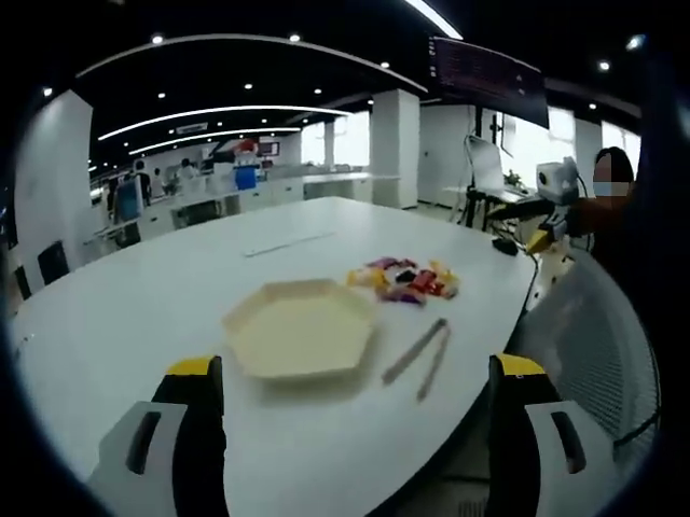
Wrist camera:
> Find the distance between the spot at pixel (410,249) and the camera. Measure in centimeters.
60.8cm
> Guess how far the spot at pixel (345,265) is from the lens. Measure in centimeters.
51.7cm
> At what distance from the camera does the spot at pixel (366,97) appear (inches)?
158.0in
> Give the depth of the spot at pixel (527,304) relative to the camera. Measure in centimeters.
37.3cm
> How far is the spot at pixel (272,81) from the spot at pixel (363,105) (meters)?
2.295m
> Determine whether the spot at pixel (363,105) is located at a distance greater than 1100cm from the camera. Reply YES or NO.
NO
